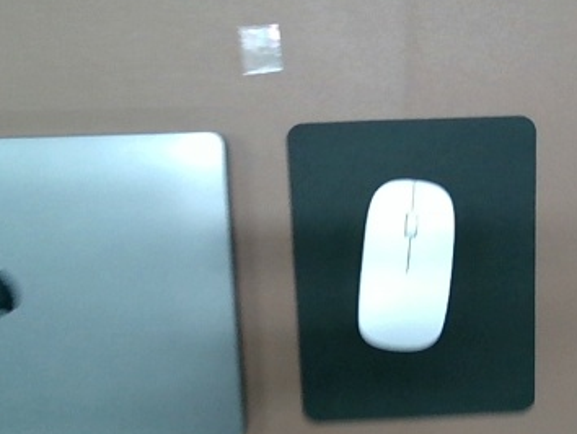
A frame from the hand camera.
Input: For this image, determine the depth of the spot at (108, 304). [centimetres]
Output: 43.5 cm
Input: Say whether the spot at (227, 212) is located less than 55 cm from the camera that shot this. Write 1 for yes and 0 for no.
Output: 1
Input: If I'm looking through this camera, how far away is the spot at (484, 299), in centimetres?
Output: 41.9 cm
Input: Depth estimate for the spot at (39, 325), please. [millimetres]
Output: 442 mm
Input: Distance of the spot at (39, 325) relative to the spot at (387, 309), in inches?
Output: 9.0 in
